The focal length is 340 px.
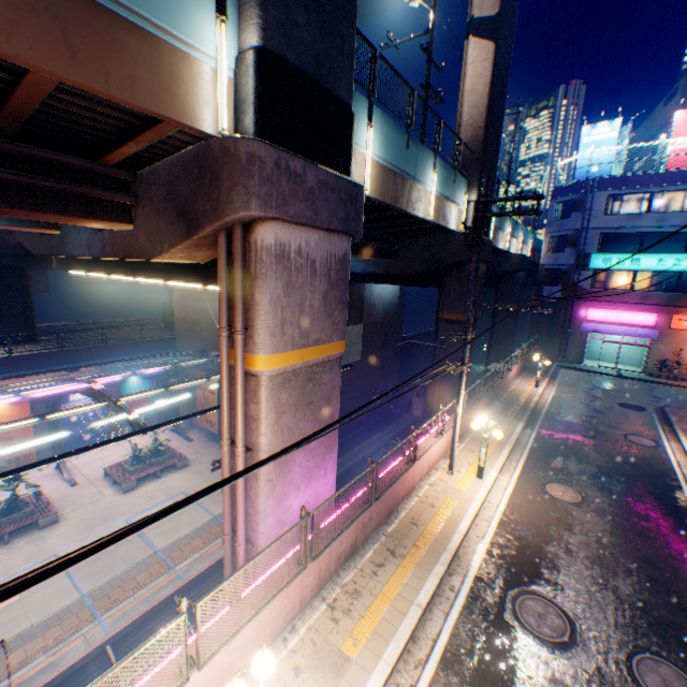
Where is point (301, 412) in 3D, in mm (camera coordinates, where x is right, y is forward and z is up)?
(-1071, 8680, -1749)

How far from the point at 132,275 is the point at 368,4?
880 inches

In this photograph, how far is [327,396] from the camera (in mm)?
9508

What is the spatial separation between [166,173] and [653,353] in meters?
36.0

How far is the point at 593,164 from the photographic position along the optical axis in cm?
2870

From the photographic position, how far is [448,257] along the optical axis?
58.8ft

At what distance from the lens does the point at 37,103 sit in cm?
532

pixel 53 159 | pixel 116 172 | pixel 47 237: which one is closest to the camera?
pixel 53 159

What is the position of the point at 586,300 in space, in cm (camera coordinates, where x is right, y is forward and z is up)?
(2123, 3000, 380)

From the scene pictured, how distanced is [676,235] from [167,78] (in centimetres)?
3583

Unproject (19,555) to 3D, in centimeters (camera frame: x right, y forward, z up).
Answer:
(-1434, 1522, -939)

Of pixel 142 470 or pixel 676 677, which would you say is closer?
pixel 676 677

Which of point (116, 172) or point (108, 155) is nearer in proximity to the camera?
point (108, 155)

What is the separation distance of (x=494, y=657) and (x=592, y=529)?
229 inches

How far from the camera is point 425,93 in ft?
45.8

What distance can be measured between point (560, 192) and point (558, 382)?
18.2 metres

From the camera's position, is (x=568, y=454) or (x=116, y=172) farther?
(x=568, y=454)

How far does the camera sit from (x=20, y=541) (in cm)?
1597

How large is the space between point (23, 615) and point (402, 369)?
34.6 metres

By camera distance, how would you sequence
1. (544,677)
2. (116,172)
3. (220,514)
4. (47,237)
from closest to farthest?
(544,677), (116,172), (47,237), (220,514)

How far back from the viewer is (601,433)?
17141mm

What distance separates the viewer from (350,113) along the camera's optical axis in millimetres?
8312

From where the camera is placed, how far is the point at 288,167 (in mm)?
6922
